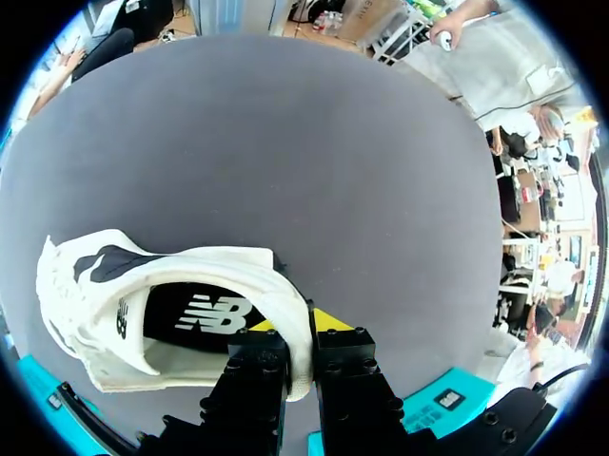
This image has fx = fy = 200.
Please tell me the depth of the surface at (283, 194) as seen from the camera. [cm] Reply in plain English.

The image puts the surface at (283, 194) at a depth of 20.3 centimetres.

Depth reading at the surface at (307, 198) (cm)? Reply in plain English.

The distance from the camera to the surface at (307, 198) is 21.0 centimetres.

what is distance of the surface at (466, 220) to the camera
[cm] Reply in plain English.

The distance from the camera to the surface at (466, 220) comes out to 29.5 centimetres.

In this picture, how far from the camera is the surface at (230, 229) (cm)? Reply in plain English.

Seen from the camera, the surface at (230, 229) lies at a depth of 18.8 centimetres.

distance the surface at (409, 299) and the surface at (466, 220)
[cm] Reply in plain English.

The straight-line distance between the surface at (409, 299) and the surface at (466, 220) is 21.2 centimetres.

